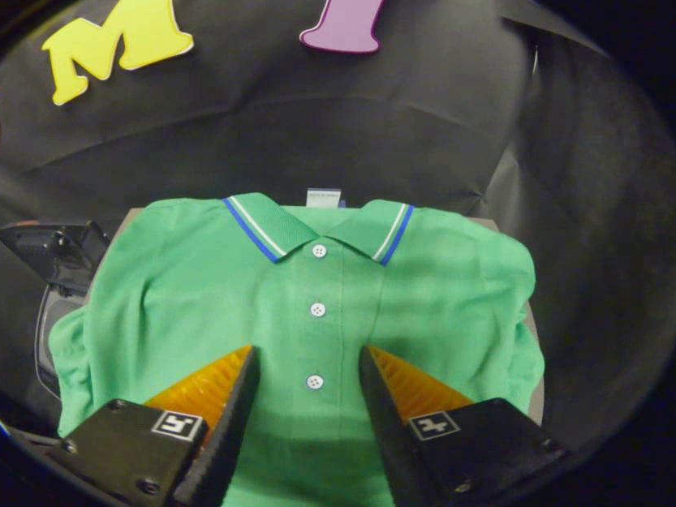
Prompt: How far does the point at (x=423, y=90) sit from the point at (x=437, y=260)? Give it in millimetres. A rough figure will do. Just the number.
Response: 416

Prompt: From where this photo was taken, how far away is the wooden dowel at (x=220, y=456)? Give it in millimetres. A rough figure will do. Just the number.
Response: Not found

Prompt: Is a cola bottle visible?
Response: No

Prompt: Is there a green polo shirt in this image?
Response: Yes

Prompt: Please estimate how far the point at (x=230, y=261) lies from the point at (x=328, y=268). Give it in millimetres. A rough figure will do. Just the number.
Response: 62

